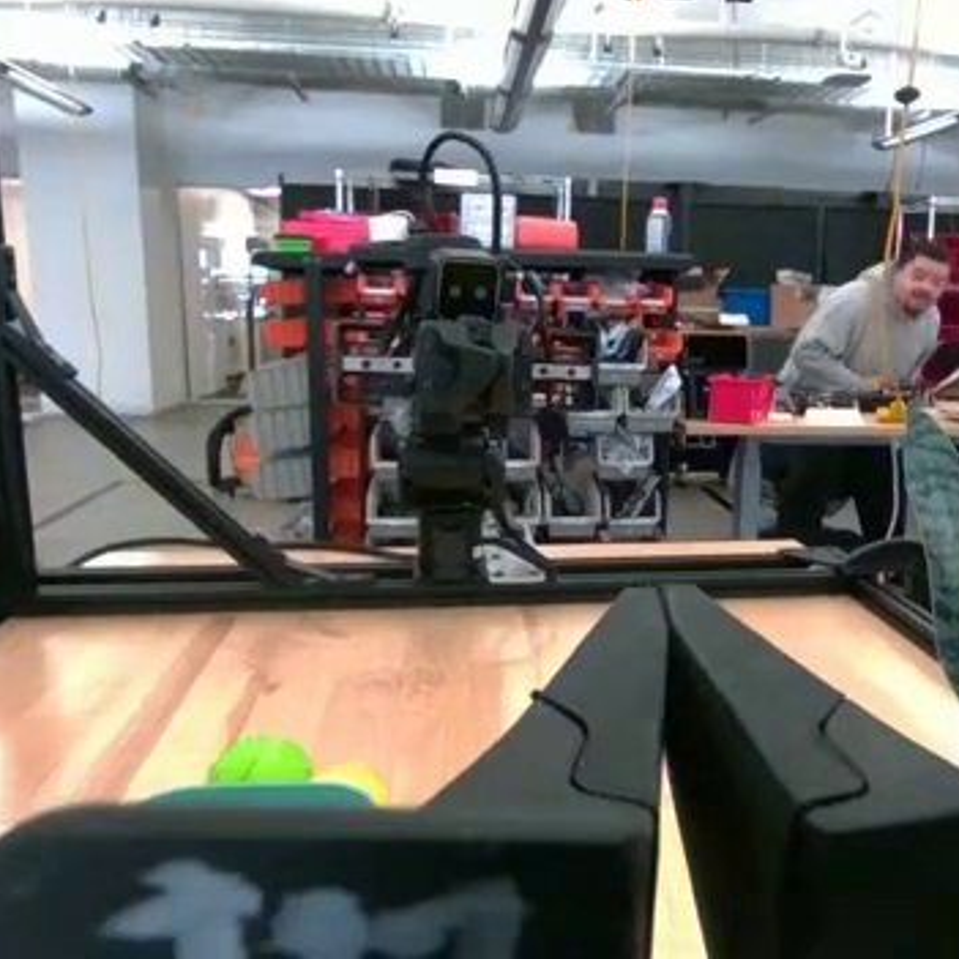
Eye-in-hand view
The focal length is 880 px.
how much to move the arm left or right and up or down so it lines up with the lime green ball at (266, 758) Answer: Move 16.3 cm left and 23.2 cm down.
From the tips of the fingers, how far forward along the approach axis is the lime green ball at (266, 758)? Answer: It's 26.3 cm.
